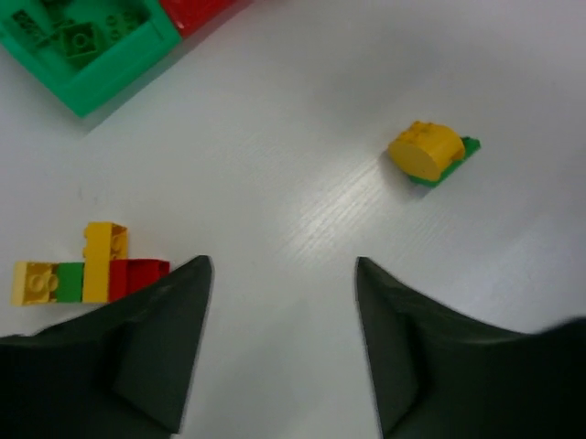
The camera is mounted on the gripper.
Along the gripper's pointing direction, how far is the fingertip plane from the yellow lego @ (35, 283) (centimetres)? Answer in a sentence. Ignoring sideways offset, the yellow lego @ (35, 283) is ahead of the fingertips along the gripper's pointing direction by 5.0 cm.
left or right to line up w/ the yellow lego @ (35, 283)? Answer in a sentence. To bring the tool in line with the yellow lego @ (35, 283), nudge it left.
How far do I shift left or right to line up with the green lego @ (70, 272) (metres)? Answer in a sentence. Measured sideways from the fingers, the position of the green lego @ (70, 272) is 0.172 m to the left.
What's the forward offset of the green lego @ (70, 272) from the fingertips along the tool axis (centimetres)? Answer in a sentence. Projected onto the approach axis, the distance from the fingertips to the green lego @ (70, 272) comes to 6.6 cm.
